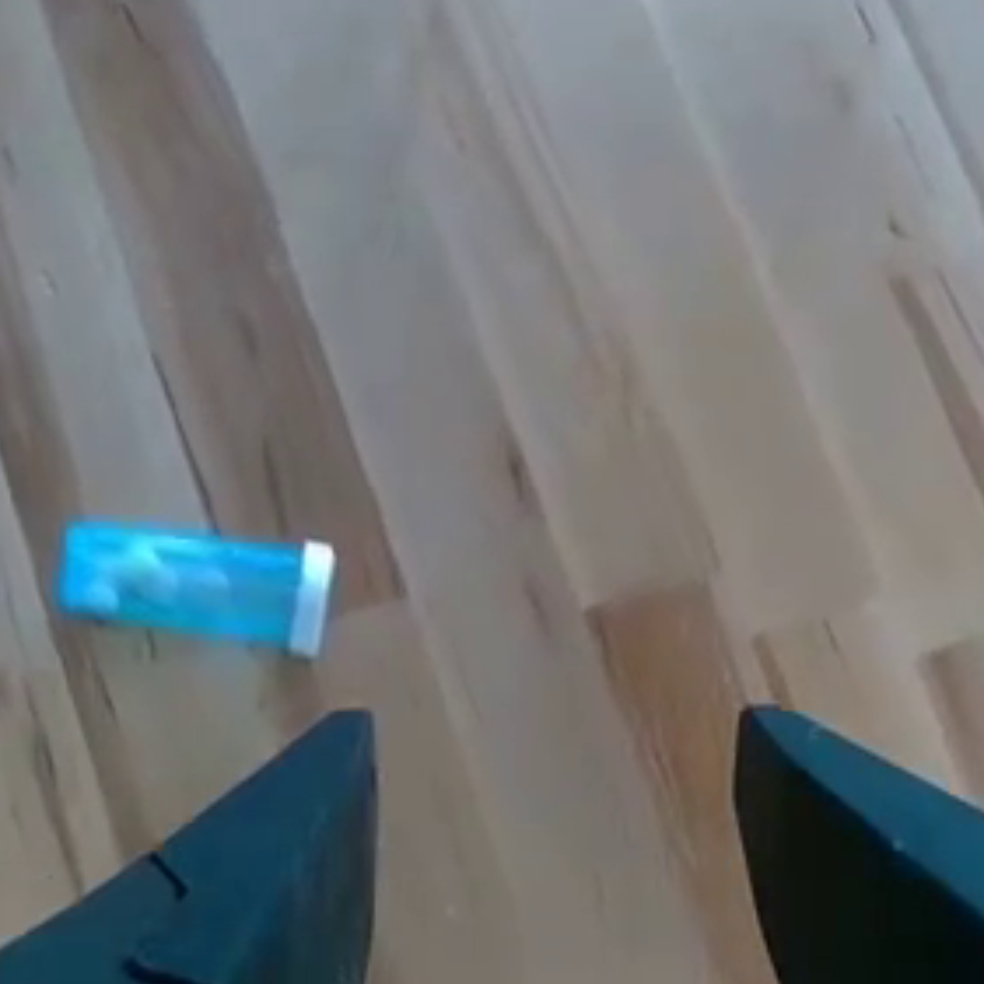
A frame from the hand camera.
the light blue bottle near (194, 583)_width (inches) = 1.0
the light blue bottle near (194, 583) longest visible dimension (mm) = 64
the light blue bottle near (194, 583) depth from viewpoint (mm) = 273
